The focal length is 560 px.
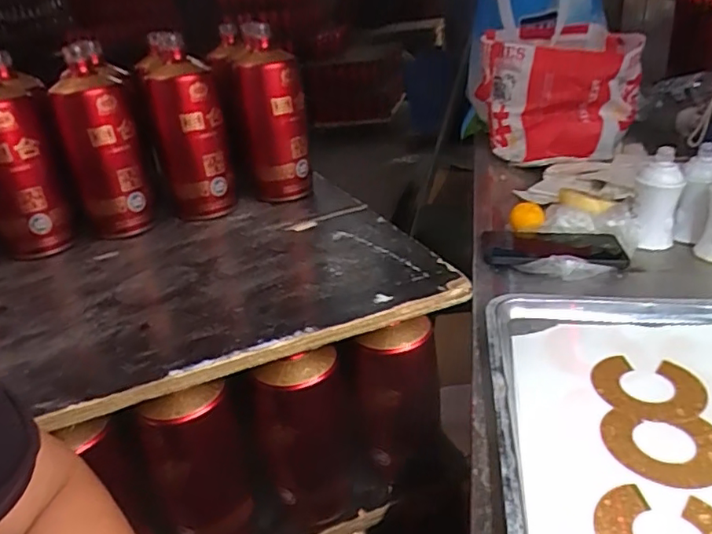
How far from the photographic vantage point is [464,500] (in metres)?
0.586

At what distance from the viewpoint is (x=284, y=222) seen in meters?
0.662

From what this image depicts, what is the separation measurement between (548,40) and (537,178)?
312 millimetres

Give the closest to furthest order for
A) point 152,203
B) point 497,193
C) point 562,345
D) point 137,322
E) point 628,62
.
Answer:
point 137,322
point 562,345
point 152,203
point 628,62
point 497,193

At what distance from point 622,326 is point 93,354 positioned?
475 millimetres

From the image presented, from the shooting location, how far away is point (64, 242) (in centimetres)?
66.1

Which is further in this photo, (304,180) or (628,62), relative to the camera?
(628,62)

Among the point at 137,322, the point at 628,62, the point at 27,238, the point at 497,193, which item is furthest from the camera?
the point at 497,193

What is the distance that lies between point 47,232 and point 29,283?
7.0 centimetres

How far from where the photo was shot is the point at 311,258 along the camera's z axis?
0.572 metres

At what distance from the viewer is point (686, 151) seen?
2.230ft

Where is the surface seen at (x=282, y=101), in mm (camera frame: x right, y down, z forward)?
(-91, -204, 692)

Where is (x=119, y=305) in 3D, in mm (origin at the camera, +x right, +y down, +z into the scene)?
(-216, 35, 513)

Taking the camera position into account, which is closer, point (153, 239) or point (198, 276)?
point (198, 276)

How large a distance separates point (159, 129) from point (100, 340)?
31.7 centimetres

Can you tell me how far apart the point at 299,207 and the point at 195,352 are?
0.328 meters

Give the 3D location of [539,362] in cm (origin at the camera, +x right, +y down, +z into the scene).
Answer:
(16.7, 8.7, 51.0)

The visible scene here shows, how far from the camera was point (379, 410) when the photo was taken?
1.742 feet

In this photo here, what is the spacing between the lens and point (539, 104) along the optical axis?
0.983 metres

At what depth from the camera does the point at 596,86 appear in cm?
93.0

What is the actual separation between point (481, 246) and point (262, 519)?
439mm

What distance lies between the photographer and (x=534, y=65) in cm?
88.8

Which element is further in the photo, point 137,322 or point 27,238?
point 27,238
